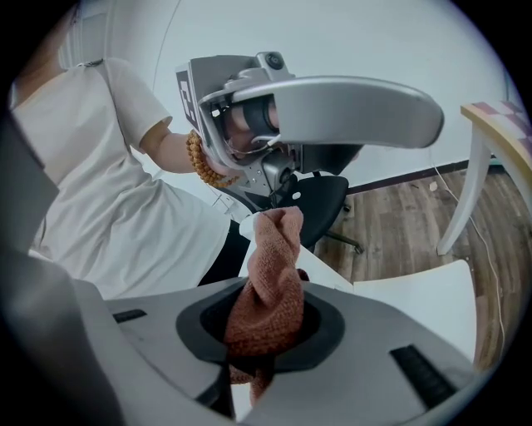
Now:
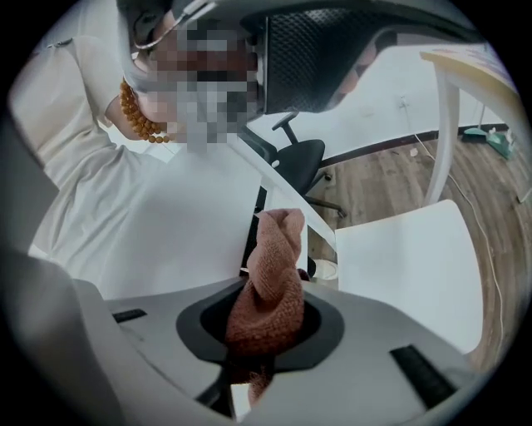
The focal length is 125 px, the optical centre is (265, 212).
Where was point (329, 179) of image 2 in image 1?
[348, 210]
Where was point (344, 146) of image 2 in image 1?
[365, 177]
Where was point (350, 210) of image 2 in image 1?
[367, 247]
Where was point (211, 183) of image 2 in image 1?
hidden
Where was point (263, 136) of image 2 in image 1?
hidden
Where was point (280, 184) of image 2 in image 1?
[316, 266]
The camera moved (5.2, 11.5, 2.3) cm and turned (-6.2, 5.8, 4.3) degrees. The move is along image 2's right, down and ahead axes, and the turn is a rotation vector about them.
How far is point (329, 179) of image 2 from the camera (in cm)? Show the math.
Same point in image 1: (348, 210)
Lens distortion: too large to triangulate
Estimated depth ≈ 100.7 cm
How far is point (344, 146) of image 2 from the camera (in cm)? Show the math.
Same point in image 1: (365, 177)
Lens distortion: too large to triangulate
Estimated depth ≈ 87.4 cm
